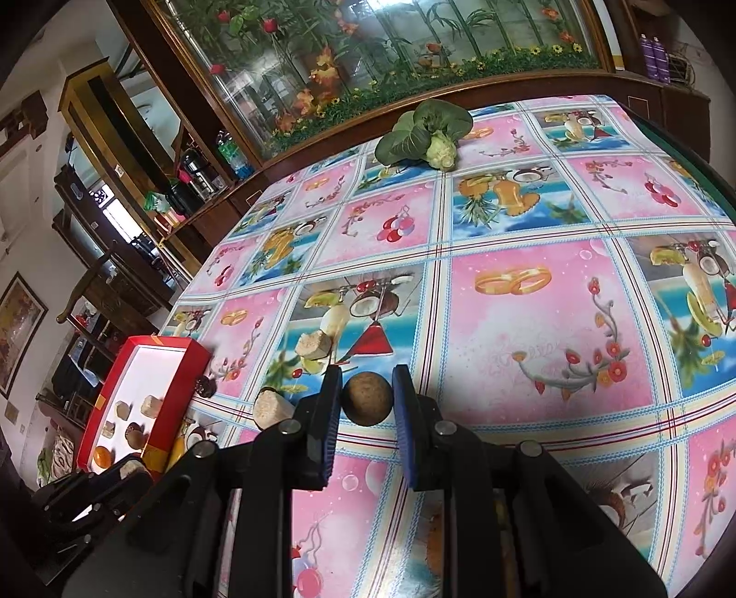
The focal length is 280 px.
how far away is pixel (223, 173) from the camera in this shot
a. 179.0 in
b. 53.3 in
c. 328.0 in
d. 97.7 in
b
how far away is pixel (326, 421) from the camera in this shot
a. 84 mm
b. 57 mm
a
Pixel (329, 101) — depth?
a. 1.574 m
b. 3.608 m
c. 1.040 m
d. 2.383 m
c
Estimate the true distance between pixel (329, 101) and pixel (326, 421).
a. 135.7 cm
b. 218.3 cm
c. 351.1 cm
a
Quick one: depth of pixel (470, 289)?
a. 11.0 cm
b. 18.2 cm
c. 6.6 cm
b
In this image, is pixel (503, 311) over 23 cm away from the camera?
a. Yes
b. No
b
